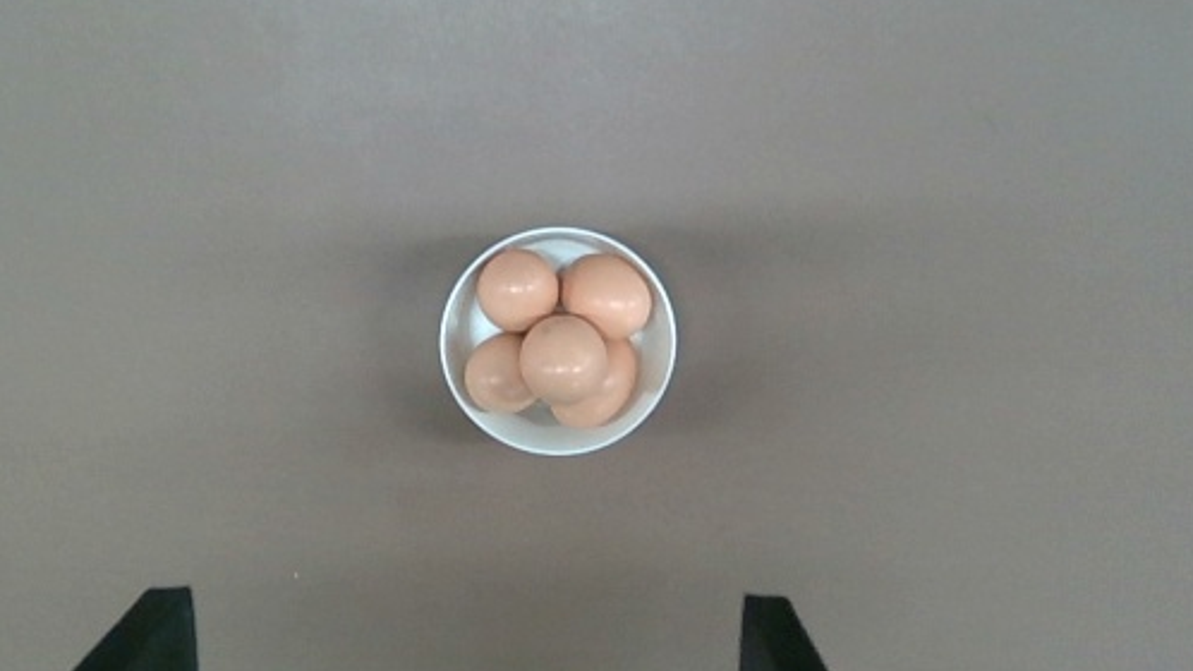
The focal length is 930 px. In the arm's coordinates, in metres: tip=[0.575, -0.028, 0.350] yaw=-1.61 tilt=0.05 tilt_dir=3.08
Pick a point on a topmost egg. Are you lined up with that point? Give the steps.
Topmost egg: pixel (518, 283)
Going straight down, the gripper lands at: (510, 299)
Error right in the image: about 0.005 m
Error up in the image: about 0.007 m
Image right, in the arm's axes = (cos(yaw), sin(yaw)) = (cos(-1.61), sin(-1.61)) = (-0.039, -0.999)
Image up, in the arm's axes = (-sin(yaw), cos(yaw)) = (0.999, -0.039)
Move = error right * image right + error up * image up = 0.005 * (-0.039, -0.999) + 0.007 * (0.999, -0.039) = (0.007, -0.005) m
Target = tip + move = (0.575, -0.028) + (0.007, -0.005) = (0.582, -0.033) m
Distance to move = sqrt(0.007^2 + (-0.005)^2) = 0.009 m
Lined up (within 0.02 m)? 0.009 < 0.02, so yes
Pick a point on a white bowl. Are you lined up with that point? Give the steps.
White bowl: pixel (528, 430)
Going straight down, the gripper lands at: (510, 299)
Error right in the image: about 0.008 m
Error up in the image: about -0.075 m
Image right, in the arm's axes = (cos(yaw), sin(yaw)) = (cos(-1.61), sin(-1.61)) = (-0.039, -0.999)
Image up, in the arm's axes = (-sin(yaw), cos(yaw)) = (0.999, -0.039)
Move = error right * image right + error up * image up = 0.008 * (-0.039, -0.999) + (-0.075) * (0.999, -0.039) = (-0.075, -0.005) m
Target = tip + move = (0.575, -0.028) + (-0.075, -0.005) = (0.500, -0.033) m
Distance to move = sqrt((-0.075)^2 + (-0.005)^2) = 0.075 m
Lined up (within 0.02 m)? 0.075 >= 0.02, so no
